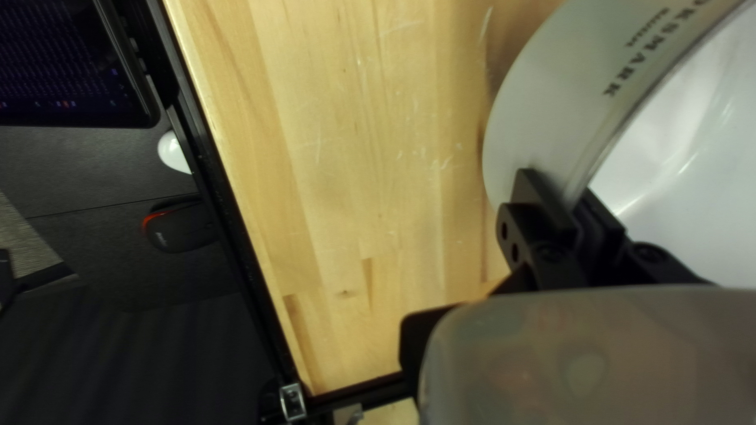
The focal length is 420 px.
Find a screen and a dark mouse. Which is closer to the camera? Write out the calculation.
Screen: pixel (59, 63), depth ≈ 22.8 cm
Dark mouse: pixel (180, 228), depth ≈ 51.5 cm
Comparison: 22.8 < 51.5
Closer: screen
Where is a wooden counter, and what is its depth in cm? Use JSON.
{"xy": [378, 157], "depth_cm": 29.9}
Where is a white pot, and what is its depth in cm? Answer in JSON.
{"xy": [543, 110], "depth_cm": 14.9}
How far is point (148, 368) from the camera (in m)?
0.979
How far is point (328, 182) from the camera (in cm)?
30.0
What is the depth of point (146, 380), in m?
0.955
